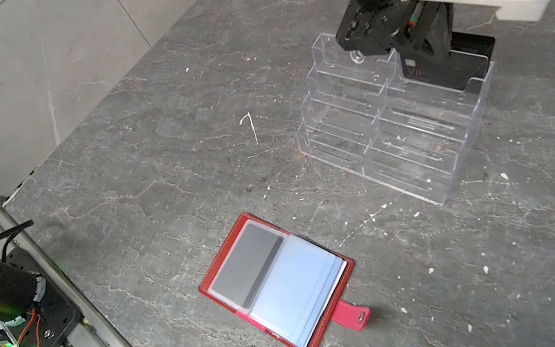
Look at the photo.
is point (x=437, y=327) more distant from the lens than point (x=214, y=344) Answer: No.
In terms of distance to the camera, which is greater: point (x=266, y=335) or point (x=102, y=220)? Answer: point (x=102, y=220)
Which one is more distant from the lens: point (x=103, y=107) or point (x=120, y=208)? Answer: point (x=103, y=107)
